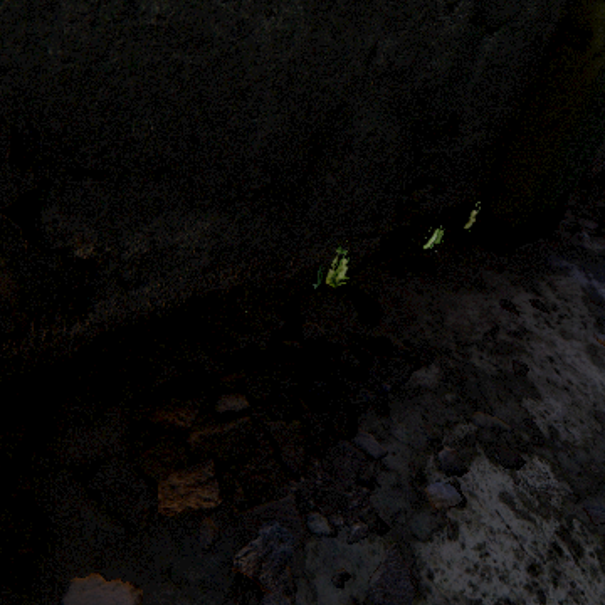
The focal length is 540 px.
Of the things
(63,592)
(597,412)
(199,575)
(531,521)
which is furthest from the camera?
(597,412)

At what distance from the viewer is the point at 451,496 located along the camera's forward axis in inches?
121

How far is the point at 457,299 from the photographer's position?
4.77m

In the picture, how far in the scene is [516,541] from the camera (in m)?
2.99

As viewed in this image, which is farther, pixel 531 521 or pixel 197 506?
pixel 531 521

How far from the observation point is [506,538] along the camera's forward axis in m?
2.99

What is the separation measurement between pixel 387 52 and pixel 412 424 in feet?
7.72

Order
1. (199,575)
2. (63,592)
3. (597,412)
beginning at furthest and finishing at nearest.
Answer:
(597,412), (199,575), (63,592)

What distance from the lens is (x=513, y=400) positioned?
12.8ft

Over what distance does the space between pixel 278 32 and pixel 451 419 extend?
2.59 m

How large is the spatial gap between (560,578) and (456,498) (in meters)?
0.67

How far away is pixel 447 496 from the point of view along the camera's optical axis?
3.07 m

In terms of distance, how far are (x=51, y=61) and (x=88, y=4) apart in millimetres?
253

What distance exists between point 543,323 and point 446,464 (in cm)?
218

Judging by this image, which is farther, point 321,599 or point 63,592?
point 321,599

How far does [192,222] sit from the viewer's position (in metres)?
3.06

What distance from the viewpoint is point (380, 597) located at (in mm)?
2587

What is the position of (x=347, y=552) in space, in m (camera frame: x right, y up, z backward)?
(0.24, -1.25, -2.73)

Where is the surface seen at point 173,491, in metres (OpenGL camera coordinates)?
(-0.61, -0.91, -2.66)

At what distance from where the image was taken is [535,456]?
11.5 ft

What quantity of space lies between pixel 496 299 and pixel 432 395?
1642mm

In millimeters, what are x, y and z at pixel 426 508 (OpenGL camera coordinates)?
(709, -1160, -3024)

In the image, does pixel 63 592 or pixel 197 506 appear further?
pixel 197 506
